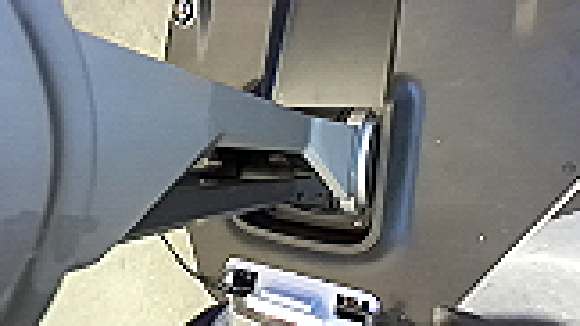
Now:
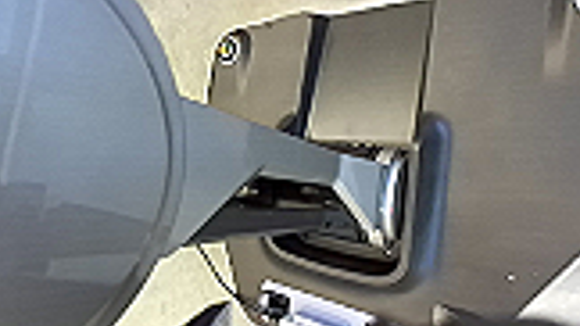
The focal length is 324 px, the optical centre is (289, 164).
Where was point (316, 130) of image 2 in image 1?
[283, 98]
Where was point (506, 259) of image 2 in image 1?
[477, 220]
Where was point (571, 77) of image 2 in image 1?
[540, 34]
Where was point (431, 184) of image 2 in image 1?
[403, 147]
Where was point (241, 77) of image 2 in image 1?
[201, 39]
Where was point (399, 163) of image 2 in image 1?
[370, 125]
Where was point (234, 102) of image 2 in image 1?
[193, 68]
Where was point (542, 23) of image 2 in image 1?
out of view
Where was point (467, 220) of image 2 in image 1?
[438, 183]
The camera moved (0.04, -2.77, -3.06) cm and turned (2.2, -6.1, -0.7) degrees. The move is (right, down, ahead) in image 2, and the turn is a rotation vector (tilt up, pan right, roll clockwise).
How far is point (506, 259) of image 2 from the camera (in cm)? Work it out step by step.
In image 1: (477, 220)
Lens distortion: small
With the camera's turn undone = (477, 220) rotated by (-2.2, 6.1, 0.7) degrees = (527, 240)
Shift in x = 527 - 506 = 21 px
Pixels from centre = 527 - 289 = 238 px
Depth = (focal length * move right - pixels from centre * move ahead) / shift = (324 * 0.04 - 238 * (-3.06)) / 21 = (12.96 - (-728.28)) / 21 = 741.24 / 21 = 35.3 cm
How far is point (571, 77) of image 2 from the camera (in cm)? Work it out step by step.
In image 1: (540, 34)
Lens distortion: small
With the camera's turn undone = (540, 34) rotated by (-2.2, 6.1, 0.7) degrees = (598, 40)
Shift in y = 40 - 77 = -37 px
Pixels from centre = 40 - 164 = -124 px
Depth = (focal length * move down - pixels from centre * move ahead) / shift = (324 * (-2.77) - (-124) * (-3.06)) / (-37) = (-897.48 - 379.44) / (-37) = -1276.92 / (-37) = 34.5 cm
